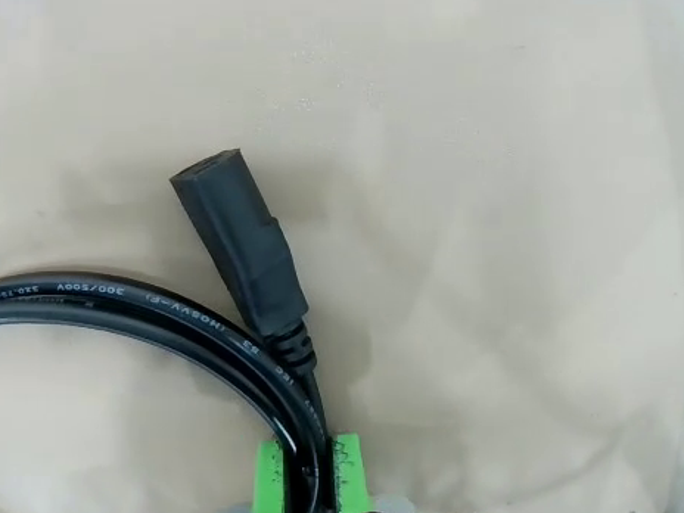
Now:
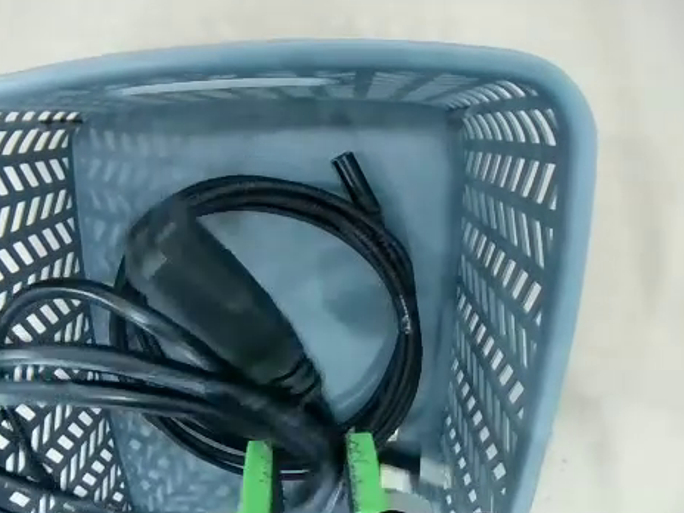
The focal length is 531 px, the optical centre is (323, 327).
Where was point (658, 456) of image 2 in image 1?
out of view
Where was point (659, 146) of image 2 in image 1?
out of view
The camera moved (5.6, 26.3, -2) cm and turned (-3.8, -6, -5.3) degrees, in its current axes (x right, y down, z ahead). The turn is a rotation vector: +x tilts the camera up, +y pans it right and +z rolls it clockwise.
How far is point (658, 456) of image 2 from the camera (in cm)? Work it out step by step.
Same point in image 1: out of view, so can't triangulate
Depth ≈ 31.8 cm
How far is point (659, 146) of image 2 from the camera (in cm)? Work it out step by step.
Same point in image 1: out of view, so can't triangulate
Depth ≈ 23.6 cm
